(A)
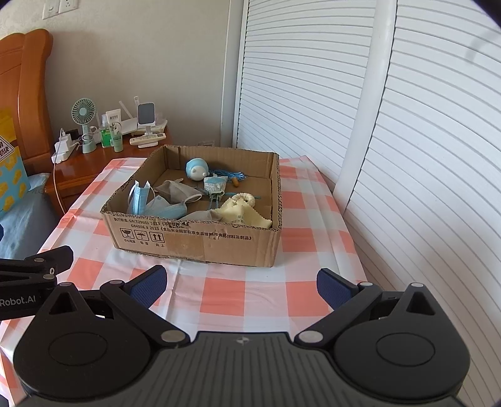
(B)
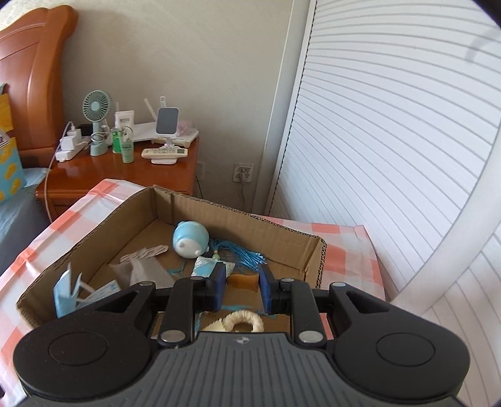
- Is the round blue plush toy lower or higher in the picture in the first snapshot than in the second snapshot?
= higher
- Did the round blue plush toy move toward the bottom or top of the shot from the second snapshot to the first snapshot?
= top
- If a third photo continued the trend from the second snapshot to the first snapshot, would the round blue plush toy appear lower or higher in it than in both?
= higher
